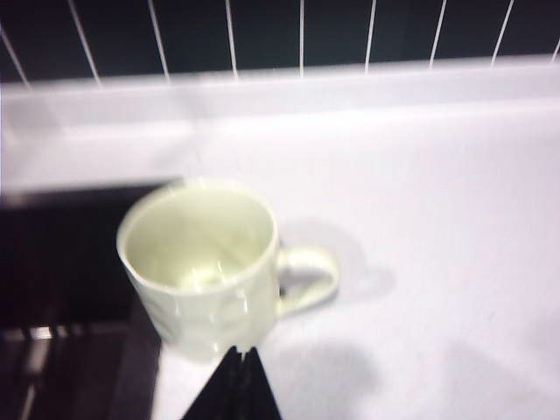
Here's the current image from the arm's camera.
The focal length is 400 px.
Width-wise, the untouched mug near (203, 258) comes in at 8.7 centimetres.
